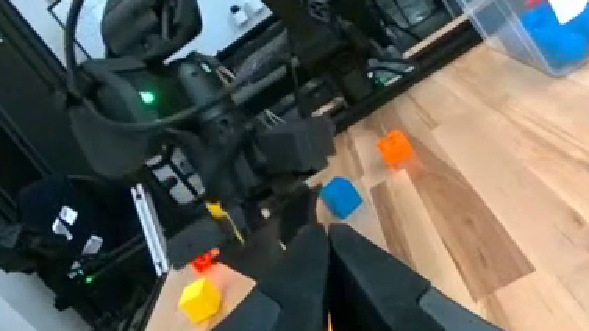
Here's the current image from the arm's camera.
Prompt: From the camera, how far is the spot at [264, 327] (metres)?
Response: Relative to the camera, the spot at [264, 327] sits at a depth of 0.063 metres.

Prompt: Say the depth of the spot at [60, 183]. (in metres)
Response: The camera's distance to the spot at [60, 183] comes out to 1.979 metres.

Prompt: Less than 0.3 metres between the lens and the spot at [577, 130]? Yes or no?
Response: no

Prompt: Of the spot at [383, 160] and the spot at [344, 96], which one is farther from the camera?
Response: Comparing how far the spot at [344, 96] and the spot at [383, 160] are from the camera, the farther is the spot at [344, 96].

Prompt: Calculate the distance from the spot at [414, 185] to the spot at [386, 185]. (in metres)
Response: The Euclidean distance from the spot at [414, 185] to the spot at [386, 185] measures 0.040 metres.

